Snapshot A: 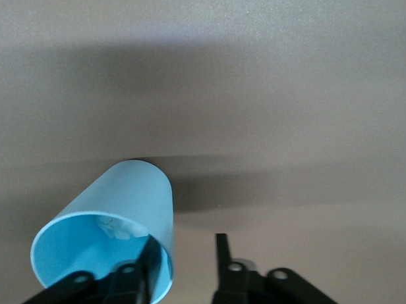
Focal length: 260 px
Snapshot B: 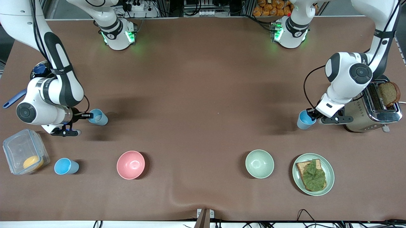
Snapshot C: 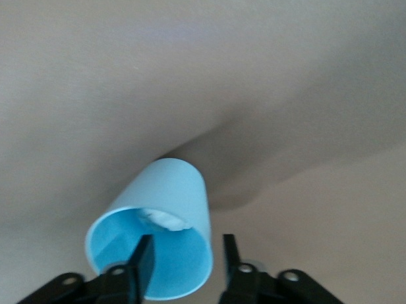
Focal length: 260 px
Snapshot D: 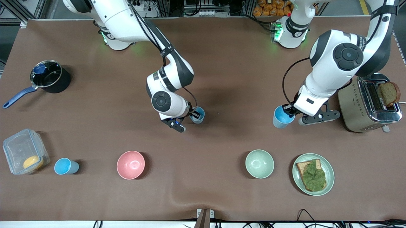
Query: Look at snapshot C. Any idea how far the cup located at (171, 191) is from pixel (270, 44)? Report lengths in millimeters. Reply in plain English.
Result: Just about 122 millimetres.
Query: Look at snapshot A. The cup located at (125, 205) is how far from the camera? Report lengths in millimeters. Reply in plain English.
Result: About 136 millimetres.
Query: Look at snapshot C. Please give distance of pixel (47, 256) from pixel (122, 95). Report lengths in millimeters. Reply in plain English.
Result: Roughly 213 millimetres.
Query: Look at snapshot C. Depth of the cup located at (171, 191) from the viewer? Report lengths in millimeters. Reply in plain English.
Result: It's roughly 162 millimetres from the lens.
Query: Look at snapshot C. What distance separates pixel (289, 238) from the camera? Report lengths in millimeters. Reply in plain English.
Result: Close to 250 millimetres.
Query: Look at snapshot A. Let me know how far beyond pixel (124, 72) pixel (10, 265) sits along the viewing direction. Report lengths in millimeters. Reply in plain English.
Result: Pixel (10, 265) is 74 millimetres farther back.
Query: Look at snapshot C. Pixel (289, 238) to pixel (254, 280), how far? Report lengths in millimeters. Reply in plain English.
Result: That's roughly 160 millimetres.
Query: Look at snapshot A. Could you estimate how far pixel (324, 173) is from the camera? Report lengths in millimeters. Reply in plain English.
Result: Close to 208 millimetres.
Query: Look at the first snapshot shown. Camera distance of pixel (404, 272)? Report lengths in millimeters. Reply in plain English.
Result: Looks like 251 millimetres.
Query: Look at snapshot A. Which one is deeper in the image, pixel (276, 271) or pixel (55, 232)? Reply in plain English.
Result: Farther: pixel (55, 232)
